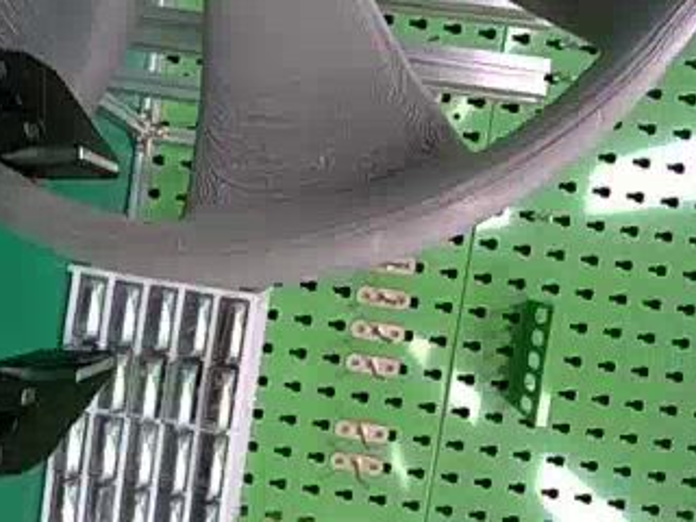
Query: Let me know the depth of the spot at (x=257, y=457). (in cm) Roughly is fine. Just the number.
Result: 68
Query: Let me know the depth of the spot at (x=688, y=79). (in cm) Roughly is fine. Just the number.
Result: 71
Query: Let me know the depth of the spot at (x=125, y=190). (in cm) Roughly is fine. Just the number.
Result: 65
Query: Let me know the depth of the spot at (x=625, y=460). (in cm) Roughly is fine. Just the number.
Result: 72
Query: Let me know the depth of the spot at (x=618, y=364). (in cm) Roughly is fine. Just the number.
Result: 71
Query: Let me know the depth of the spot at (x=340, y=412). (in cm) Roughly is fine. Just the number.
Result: 69
